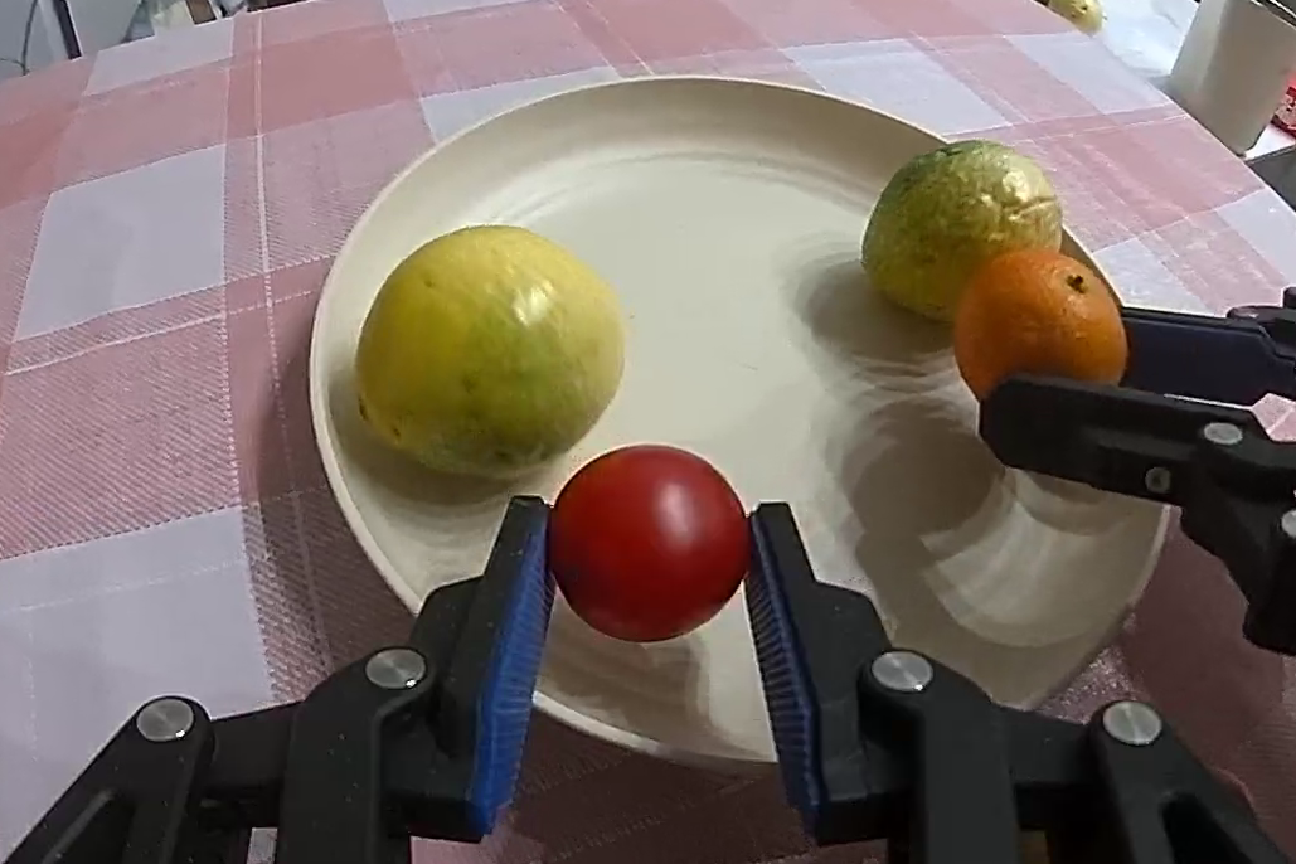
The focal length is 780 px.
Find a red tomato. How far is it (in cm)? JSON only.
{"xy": [645, 529], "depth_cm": 10.6}
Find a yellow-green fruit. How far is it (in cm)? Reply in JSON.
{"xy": [491, 341], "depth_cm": 12.8}
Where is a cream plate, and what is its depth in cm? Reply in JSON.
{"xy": [722, 199], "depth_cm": 22.5}
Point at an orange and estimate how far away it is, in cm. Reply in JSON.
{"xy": [1030, 312], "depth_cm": 14.2}
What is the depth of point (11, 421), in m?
0.152
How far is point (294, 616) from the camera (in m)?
0.134
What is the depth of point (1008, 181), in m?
0.172
